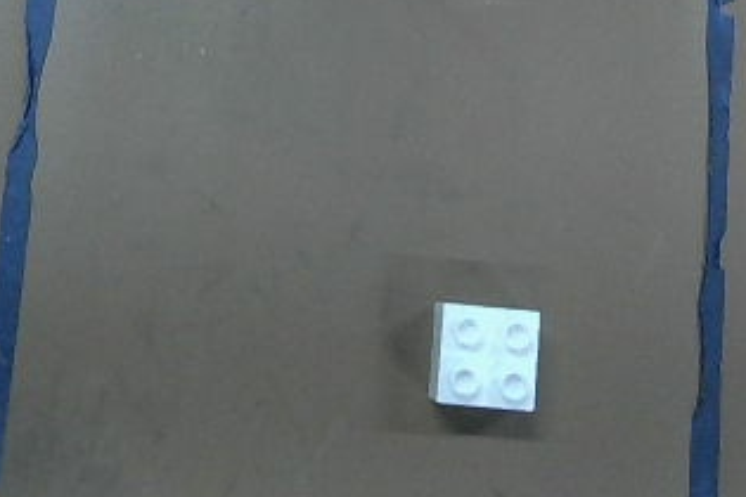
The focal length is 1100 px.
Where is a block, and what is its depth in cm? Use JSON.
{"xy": [484, 368], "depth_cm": 35.2}
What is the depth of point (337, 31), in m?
0.385
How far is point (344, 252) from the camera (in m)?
0.375
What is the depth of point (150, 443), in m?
0.364
